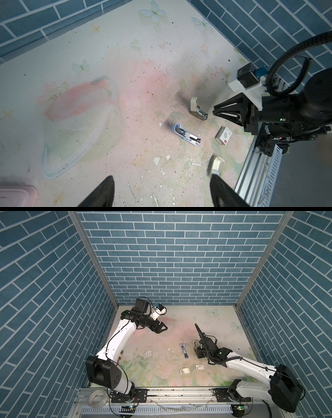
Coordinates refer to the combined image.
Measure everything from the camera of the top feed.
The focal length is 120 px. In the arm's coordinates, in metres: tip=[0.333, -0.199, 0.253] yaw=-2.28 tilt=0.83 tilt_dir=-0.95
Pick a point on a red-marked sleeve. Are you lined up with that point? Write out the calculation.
Red-marked sleeve: at (224, 135)
Going straight down, the gripper lands at: (136, 163)
Offset right in the picture ≈ 0.287 m
Offset up in the picture ≈ 0.078 m
Picture right, in the arm's axes = (cos(yaw), sin(yaw)) = (cos(-2.28), sin(-2.28)) = (-0.651, -0.759)
Picture up, in the arm's axes = (-sin(yaw), cos(yaw)) = (0.759, -0.651)
Move = offset right · picture right + offset up · picture up = 0.287 · (-0.651, -0.759) + 0.078 · (0.759, -0.651) = (-0.128, -0.269) m
Target = tip + move = (0.333, -0.199) + (-0.128, -0.269) = (0.205, -0.468) m
Length of the move = √((-0.128)² + (-0.269)²) = 0.298 m
Lined up (within 0.02 m)? 0.298 ≥ 0.02, so no
